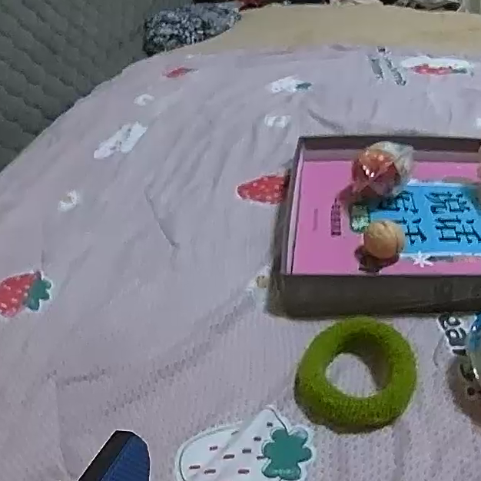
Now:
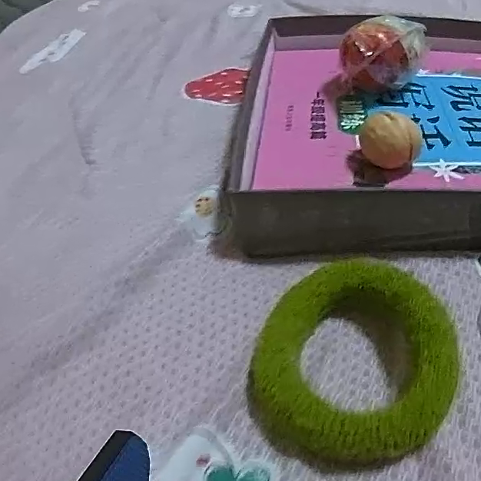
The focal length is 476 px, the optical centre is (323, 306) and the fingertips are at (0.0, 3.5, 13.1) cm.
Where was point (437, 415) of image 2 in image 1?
[403, 401]
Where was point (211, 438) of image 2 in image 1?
[274, 413]
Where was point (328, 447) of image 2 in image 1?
[341, 415]
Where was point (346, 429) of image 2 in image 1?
[351, 405]
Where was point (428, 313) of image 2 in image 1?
[399, 346]
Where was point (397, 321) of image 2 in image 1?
[382, 351]
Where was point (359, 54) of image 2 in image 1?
[365, 176]
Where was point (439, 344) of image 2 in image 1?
[405, 363]
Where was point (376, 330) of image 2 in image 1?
[370, 358]
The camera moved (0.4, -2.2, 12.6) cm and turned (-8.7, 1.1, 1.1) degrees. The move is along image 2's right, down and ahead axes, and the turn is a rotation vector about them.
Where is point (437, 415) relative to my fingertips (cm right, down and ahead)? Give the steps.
Match in image 1: (403, 401)
Lens distortion: small
With the camera's turn undone = (403, 401) rotated by (8.7, -1.1, -1.1) degrees = (393, 326)
Shift in y = 326 - 415 = -89 px
Pixels from centre = 326 - 306 = 20 px
Depth = (focal length * move down - pixels from centre * move ahead) / shift = (476 * (-2.2) - 20 * 12.6) / (-89) = (-1047.2 - 252) / (-89) = -1299.2 / (-89) = 14.6 cm
Right of the camera: about 3.6 cm
Down from the camera: about 3.5 cm
Offset = (right, down, depth) - fingertips = (3.6, 3.5, 14.6) - (0.0, 3.5, 13.1) = (3.6, 0.0, 1.5) cm
Would closing now pinch that exact spot? maybe
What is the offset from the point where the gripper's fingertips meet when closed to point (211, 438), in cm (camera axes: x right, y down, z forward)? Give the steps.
Match in image 1: (274, 413)
Lens distortion: small
With the camera's turn undone = (274, 413) rotated by (8.7, -1.1, -1.1) degrees = (267, 340)
Shift in y = 340 - 438 = -98 px
Pixels from centre = 340 - 306 = 34 px
Depth = (focal length * move down - pixels from centre * move ahead) / shift = (476 * (-2.2) - 34 * 12.6) / (-98) = (-1047.2 - 428.4) / (-98) = -1475.6 / (-98) = 15.1 cm
Right of the camera: about -3.7 cm
Down from the camera: about 4.4 cm
Offset = (right, down, depth) - fingertips = (-3.7, 4.4, 15.1) - (0.0, 3.5, 13.1) = (-3.7, 0.9, 2.0) cm
Would closing now pinch that exact spot? no
